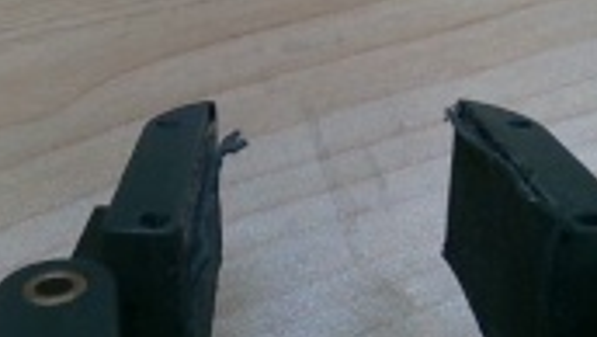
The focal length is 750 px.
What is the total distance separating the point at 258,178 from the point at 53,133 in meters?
0.041

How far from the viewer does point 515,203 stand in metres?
0.083

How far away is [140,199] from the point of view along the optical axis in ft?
0.261

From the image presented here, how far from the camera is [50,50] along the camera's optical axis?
151mm

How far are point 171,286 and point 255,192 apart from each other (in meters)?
0.066

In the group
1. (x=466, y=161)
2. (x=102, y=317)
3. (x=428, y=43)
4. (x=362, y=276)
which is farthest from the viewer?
(x=428, y=43)

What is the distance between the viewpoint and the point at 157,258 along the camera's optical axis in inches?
2.95

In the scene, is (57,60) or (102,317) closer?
(102,317)

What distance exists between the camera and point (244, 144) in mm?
144

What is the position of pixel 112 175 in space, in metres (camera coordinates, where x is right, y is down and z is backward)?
(-0.035, 0.001, -0.141)

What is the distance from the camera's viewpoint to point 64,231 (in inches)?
5.37

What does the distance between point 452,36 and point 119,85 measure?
0.069 meters

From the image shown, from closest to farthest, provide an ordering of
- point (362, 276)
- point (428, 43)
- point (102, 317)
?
point (102, 317) → point (362, 276) → point (428, 43)

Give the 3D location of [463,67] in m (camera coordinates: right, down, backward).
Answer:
(0.033, -0.021, -0.155)

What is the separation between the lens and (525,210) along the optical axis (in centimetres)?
8.0

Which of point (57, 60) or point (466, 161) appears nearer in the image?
point (466, 161)

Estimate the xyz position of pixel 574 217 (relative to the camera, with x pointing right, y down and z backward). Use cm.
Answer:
(2.7, 0.5, -7.5)

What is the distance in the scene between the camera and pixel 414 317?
134mm

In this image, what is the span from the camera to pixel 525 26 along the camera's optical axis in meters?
0.159

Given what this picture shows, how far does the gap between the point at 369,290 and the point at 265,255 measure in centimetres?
1.9

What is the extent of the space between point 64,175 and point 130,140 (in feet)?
0.046

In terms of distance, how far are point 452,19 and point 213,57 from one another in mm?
51
